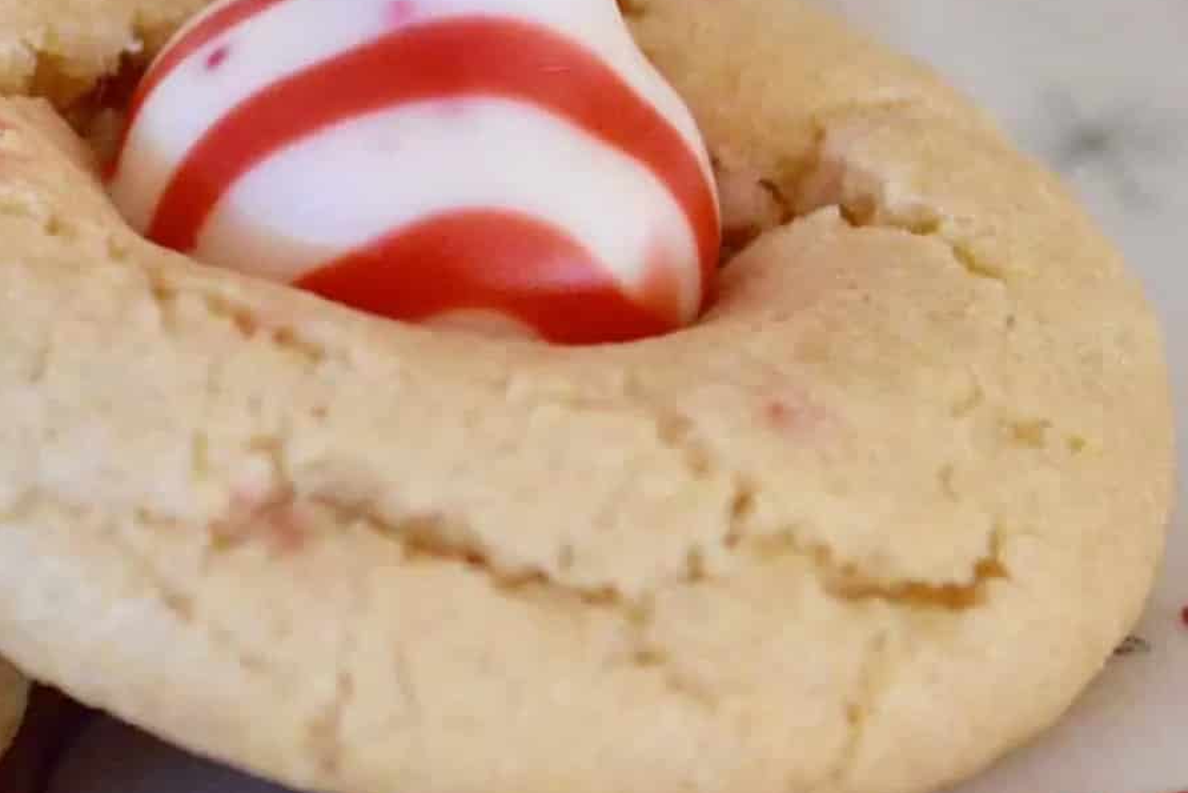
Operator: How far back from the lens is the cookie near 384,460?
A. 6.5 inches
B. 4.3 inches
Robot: B
